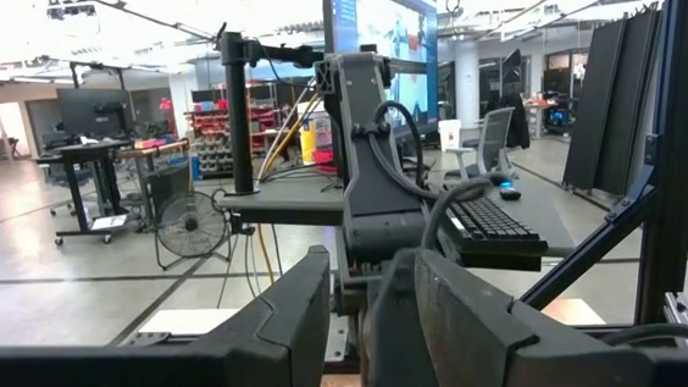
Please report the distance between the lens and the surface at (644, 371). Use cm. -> 3.6 cm
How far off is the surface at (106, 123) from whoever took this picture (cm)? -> 378.2 cm
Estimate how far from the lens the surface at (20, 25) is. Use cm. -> 476.8 cm
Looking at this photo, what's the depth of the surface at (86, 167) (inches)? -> 156.1 in
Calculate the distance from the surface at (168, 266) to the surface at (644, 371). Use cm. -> 346.9 cm
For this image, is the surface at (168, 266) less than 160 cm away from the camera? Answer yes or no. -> no
